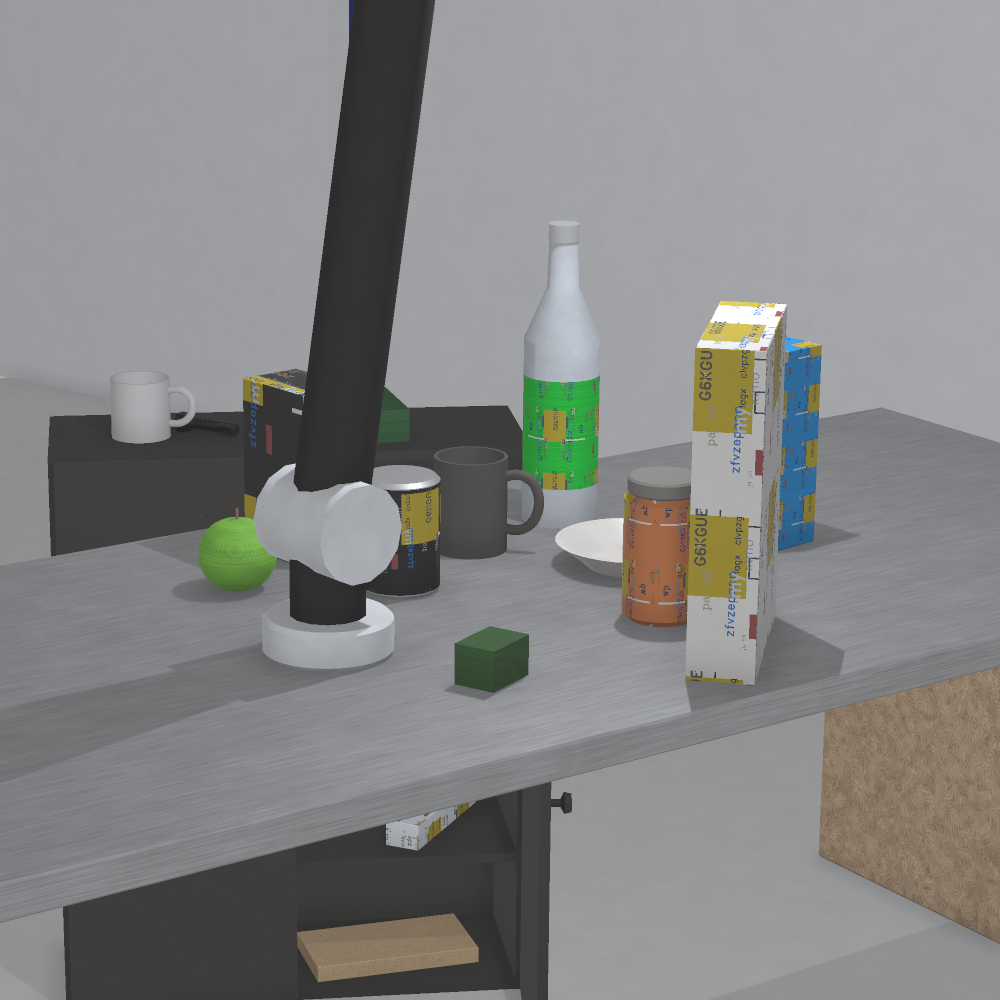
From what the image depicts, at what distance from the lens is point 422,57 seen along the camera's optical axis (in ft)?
7.76

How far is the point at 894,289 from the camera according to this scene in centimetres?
580.9

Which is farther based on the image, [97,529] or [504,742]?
[97,529]

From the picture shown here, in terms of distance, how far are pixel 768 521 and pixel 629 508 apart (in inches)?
5.75

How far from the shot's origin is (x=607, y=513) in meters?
2.90

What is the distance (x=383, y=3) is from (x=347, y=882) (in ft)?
6.79

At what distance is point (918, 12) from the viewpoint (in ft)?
18.51

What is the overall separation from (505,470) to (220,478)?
1048mm

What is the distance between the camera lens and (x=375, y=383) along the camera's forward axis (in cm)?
240.4

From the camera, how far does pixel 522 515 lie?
9.428 feet

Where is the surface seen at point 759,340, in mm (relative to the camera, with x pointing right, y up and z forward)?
(215, 132, 2362)

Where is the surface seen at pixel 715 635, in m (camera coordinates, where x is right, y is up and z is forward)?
(0.181, -0.114, 2.397)

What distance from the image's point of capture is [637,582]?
2542mm

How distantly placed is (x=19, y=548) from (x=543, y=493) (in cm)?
333.6

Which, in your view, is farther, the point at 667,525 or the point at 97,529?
the point at 97,529

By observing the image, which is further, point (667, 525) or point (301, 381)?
point (301, 381)

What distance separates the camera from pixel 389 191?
2.37m

